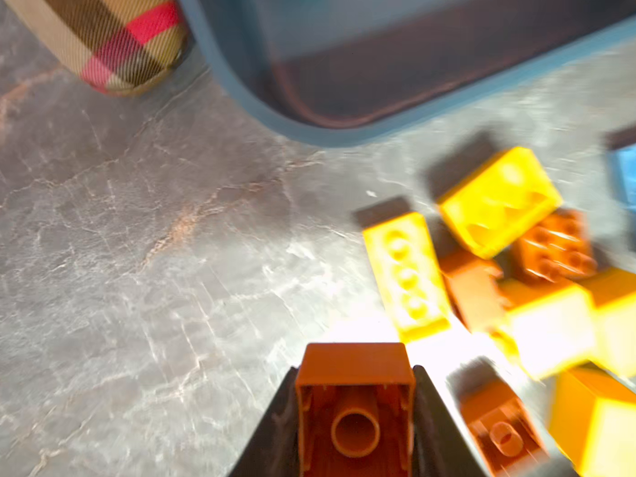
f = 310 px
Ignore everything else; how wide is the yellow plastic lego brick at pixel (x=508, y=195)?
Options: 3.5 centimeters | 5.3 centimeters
5.3 centimeters
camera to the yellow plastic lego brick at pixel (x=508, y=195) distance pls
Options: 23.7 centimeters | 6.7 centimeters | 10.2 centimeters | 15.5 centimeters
15.5 centimeters
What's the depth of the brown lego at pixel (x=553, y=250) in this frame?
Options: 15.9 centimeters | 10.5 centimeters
15.9 centimeters
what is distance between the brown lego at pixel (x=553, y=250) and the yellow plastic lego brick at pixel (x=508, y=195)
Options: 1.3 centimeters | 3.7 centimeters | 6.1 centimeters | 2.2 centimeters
3.7 centimeters
